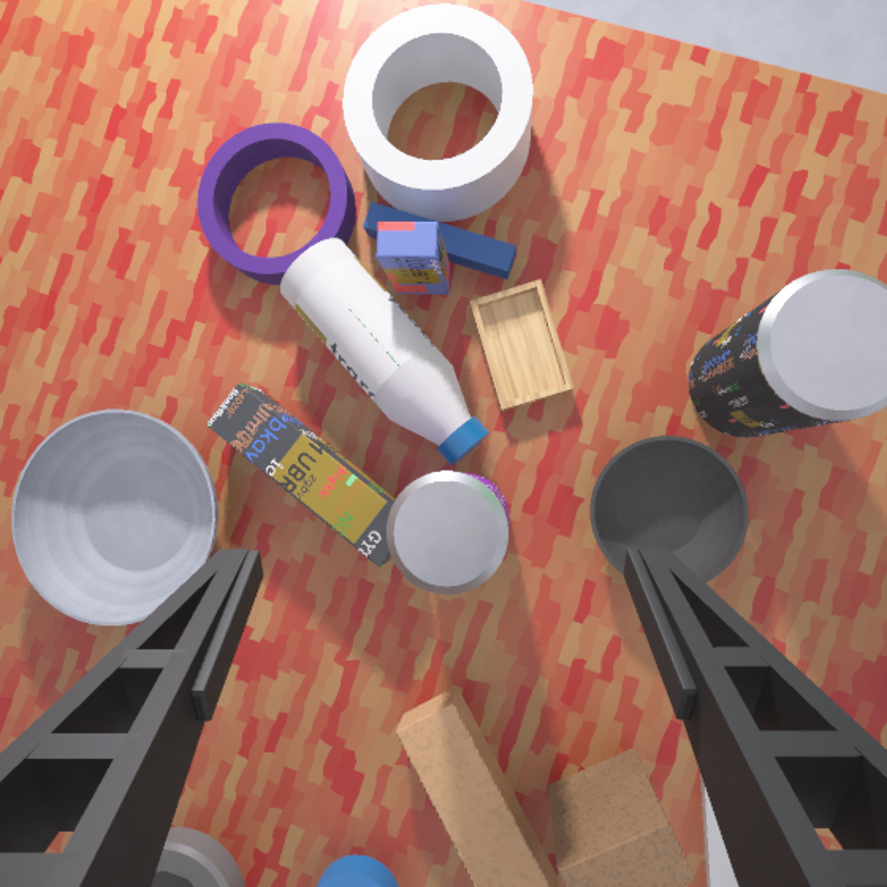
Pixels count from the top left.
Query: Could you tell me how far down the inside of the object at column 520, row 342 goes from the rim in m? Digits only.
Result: 0.008
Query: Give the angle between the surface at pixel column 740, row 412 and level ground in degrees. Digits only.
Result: 90
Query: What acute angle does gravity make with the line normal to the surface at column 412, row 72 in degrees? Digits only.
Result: 90
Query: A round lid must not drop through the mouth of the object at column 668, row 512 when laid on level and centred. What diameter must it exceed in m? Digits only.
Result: 0.083
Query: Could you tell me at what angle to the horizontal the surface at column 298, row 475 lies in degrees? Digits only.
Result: 0
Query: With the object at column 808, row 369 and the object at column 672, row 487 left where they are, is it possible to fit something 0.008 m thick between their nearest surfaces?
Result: Yep.
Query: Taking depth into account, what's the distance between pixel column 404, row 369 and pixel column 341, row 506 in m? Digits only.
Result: 0.087
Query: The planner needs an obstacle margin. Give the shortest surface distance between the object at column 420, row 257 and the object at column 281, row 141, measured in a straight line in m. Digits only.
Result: 0.038
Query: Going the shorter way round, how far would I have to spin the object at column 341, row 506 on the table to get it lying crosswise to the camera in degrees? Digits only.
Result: 38
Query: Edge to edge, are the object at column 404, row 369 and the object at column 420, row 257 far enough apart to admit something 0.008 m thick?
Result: Nope.
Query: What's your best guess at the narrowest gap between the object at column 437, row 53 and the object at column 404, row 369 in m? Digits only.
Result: 0.041
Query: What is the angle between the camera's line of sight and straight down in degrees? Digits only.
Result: 7
